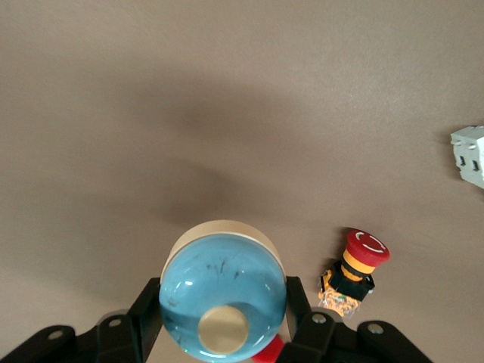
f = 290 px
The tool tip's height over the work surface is 12.0 centimeters.
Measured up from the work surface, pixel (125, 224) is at 0.0 centimeters.
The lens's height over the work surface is 25.7 centimeters.
